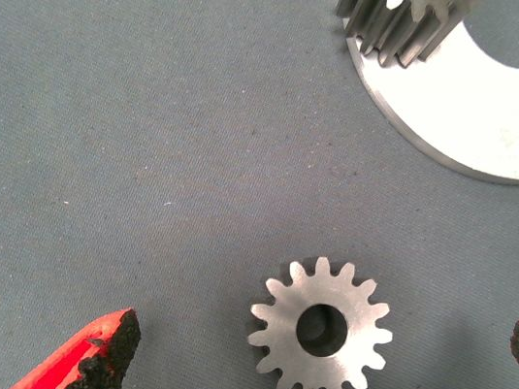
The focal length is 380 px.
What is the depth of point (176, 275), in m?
0.128
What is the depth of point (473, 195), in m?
0.146
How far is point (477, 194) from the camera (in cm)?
14.6
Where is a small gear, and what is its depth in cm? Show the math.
Location: (328, 359)
Opposite edges: (248, 339), (375, 325)
Size in the image = √((375 - 248)² + (339 - 325)²) = 128 px
Real size ≈ 3.8 cm
Depth = focal length × real size / size in the image = 380 × 3.8 / 128 = 11.3 cm
